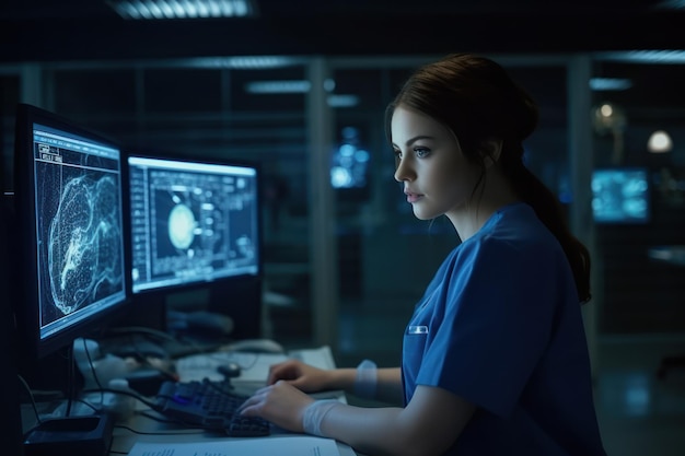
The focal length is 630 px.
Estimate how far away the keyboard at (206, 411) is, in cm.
123.3
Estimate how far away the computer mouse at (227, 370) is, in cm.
161.3
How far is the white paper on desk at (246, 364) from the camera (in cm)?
174.7
